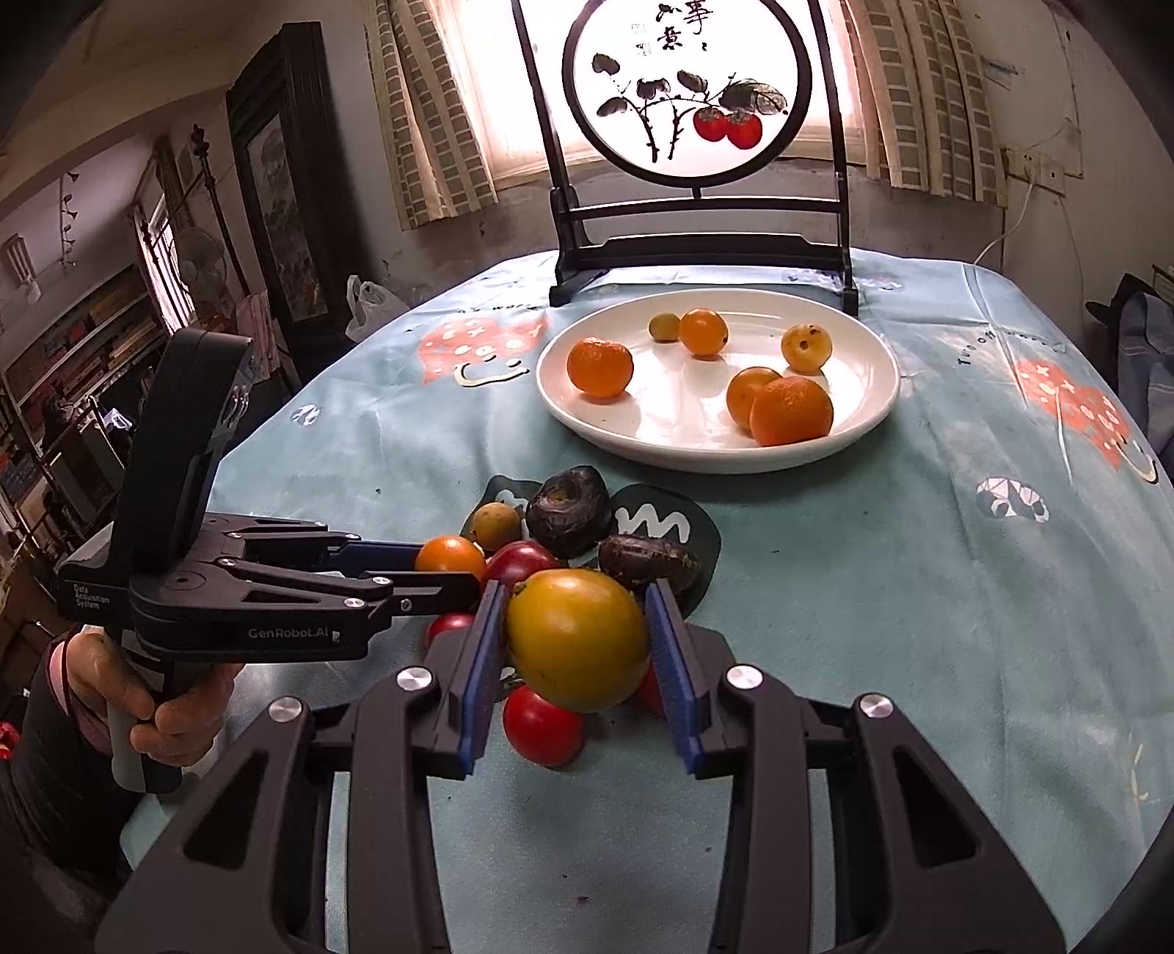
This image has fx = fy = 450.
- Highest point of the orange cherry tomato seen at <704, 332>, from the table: 35 millimetres
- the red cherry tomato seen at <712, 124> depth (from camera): 366 millimetres
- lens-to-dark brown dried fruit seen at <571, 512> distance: 220 millimetres
